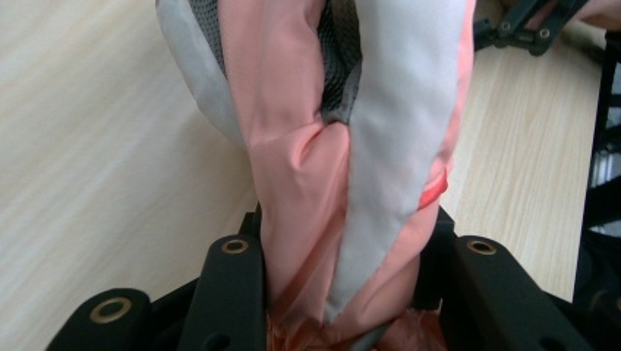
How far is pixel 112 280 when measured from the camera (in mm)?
144

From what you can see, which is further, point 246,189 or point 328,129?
point 246,189

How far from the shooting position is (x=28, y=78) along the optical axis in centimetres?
15.7

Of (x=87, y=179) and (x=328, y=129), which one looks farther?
(x=87, y=179)

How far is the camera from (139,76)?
17.3cm

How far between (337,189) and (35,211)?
0.500 feet

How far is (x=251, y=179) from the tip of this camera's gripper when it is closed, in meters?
0.075

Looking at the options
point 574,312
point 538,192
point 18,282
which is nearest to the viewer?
point 574,312

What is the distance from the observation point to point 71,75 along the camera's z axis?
0.534 ft

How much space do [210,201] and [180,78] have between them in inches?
2.88

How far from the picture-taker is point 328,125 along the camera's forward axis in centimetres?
6.6

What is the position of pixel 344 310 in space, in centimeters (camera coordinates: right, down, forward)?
(0.8, 3.0, 7.0)

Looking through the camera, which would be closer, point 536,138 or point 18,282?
point 18,282

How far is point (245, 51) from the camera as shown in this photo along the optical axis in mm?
70

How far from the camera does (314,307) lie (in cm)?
6.9

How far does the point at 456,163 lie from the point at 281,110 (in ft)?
0.621

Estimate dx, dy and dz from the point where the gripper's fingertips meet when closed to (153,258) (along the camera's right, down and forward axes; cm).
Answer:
(-8.5, 3.2, 3.8)

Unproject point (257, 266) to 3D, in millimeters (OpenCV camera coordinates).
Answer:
(-11, 19, 68)

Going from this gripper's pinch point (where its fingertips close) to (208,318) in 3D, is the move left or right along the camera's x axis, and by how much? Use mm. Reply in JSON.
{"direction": "left", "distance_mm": 27}

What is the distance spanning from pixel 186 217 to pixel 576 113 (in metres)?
0.327

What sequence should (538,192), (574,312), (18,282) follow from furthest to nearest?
(538,192)
(18,282)
(574,312)

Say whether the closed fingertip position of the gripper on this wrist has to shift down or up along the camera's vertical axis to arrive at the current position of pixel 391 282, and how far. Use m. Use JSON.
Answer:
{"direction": "down", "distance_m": 0.017}

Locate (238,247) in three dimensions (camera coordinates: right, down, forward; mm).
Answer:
(-18, 18, 77)

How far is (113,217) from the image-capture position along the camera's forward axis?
151 millimetres

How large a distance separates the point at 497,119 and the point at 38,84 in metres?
0.295

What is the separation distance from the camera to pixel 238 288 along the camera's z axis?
0.061 m
